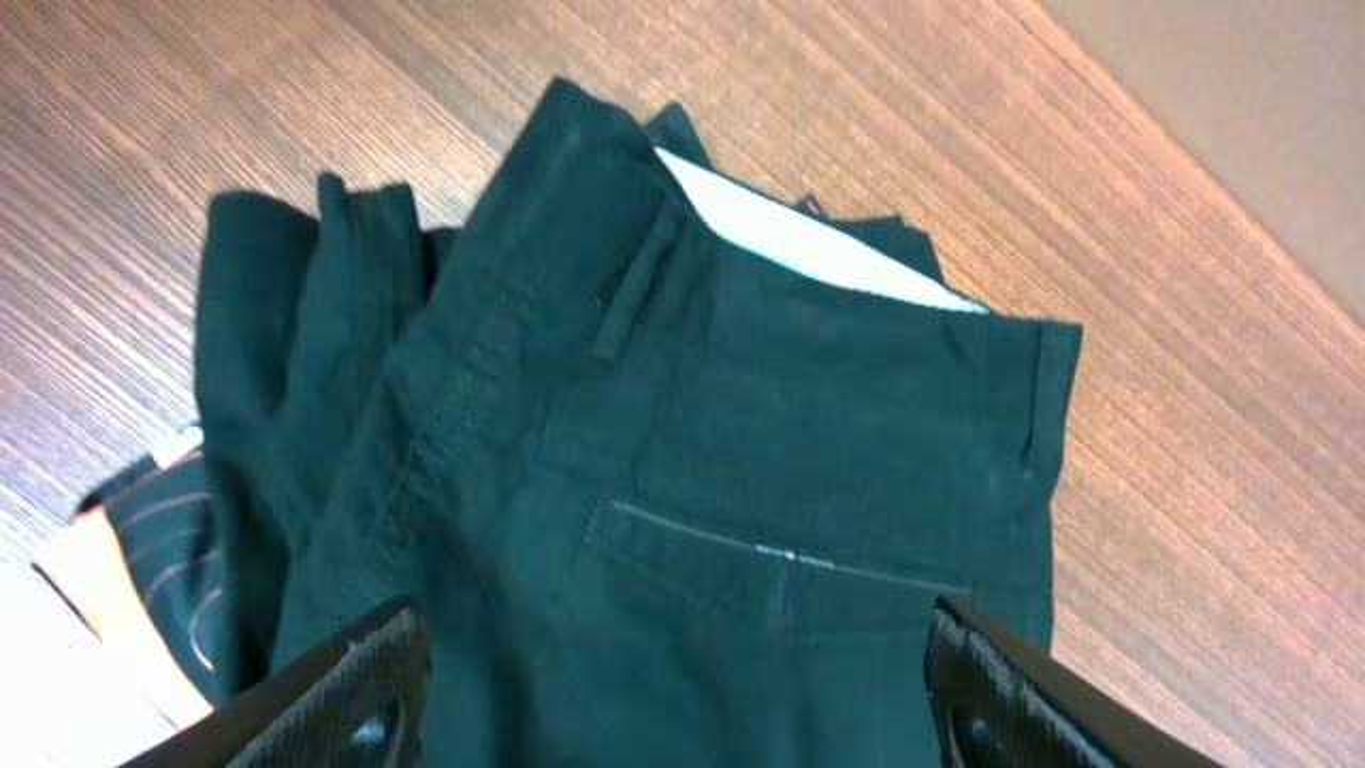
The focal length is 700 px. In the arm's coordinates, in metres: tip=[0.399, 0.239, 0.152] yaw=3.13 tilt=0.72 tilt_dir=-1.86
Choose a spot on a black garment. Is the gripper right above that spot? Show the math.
Black garment: at (694, 455)
Going straight down, the gripper lands at: (574, 577)
Gap right in the image ≈ 0.044 m
Gap up in the image ≈ 0.047 m
Image right, in the arm's axes = (cos(yaw), sin(yaw)) = (cos(3.13), sin(3.13)) = (-1.000, 0.012)
Image up, in the arm's axes = (-sin(yaw), cos(yaw)) = (-0.012, -1.000)
Move = gap right × image right + gap up × image up = 0.044 × (-1.000, 0.012) + 0.047 × (-0.012, -1.000) = (-0.045, -0.046) m
New position = tip + move = (0.399, 0.239) + (-0.045, -0.046) = (0.354, 0.193) m
Distance to move = √((-0.045)² + (-0.046)²) = 0.064 m
Lined up (within 0.02 m)? 0.064 ≥ 0.02, so no
